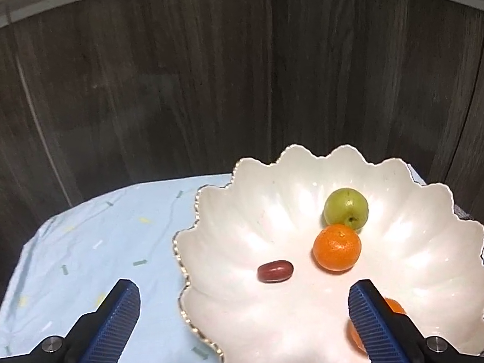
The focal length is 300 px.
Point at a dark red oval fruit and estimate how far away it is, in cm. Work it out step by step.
Pixel: (278, 270)
Edges: (257, 271), (292, 271)
Span in the image = 292 - 257 = 35 px
Physical span: about 3.3 cm
Distance = focal length * physical span / span in the image = 300 * 3.3 / 35 = 28.3 cm
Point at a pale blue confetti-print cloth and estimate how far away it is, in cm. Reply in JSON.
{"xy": [120, 234], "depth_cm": 32.7}
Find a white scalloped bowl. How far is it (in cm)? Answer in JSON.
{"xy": [281, 343], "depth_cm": 22.3}
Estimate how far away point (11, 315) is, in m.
0.230
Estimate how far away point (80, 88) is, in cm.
34.4
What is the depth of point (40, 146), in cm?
33.9
